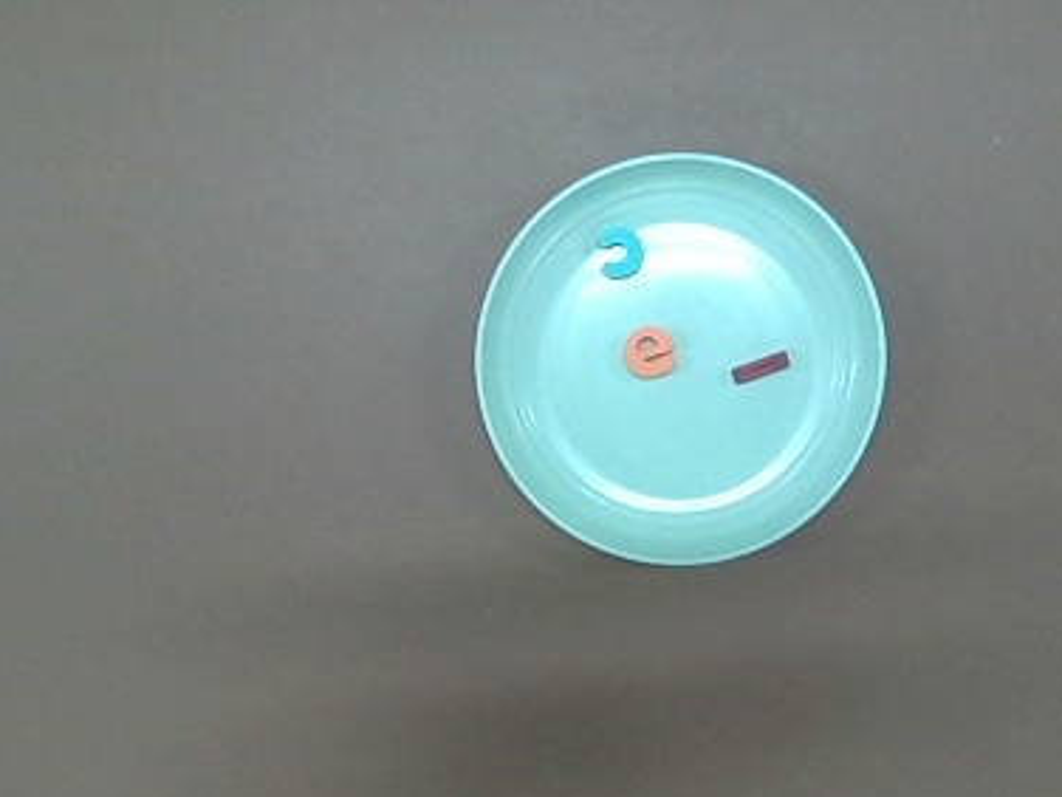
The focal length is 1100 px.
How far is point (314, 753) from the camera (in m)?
0.58
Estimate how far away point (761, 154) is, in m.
0.54
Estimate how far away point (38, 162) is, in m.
0.54
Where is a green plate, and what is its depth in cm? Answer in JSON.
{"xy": [704, 459], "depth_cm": 55.1}
